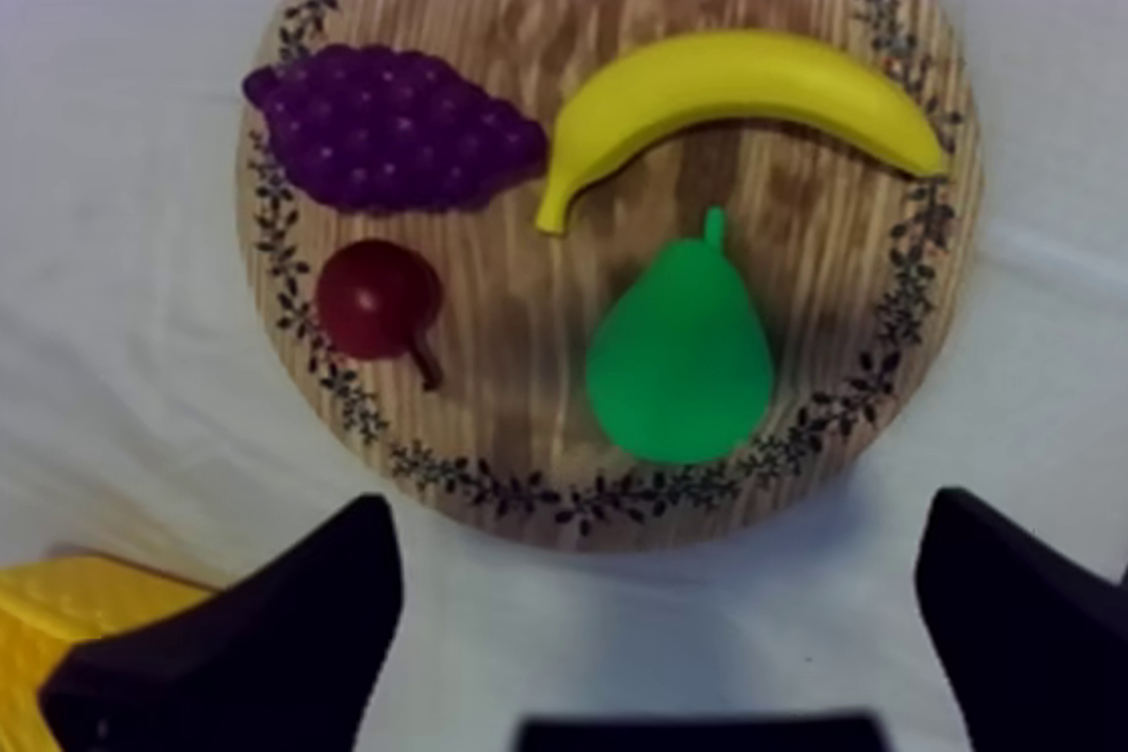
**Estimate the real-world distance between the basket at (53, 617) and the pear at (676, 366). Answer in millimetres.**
343 millimetres or so.

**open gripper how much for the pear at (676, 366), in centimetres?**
That'd be about 6.9 centimetres.

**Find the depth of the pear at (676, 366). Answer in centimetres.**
Looks like 28.3 centimetres.

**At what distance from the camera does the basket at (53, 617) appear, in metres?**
Roughly 0.302 metres from the viewpoint.

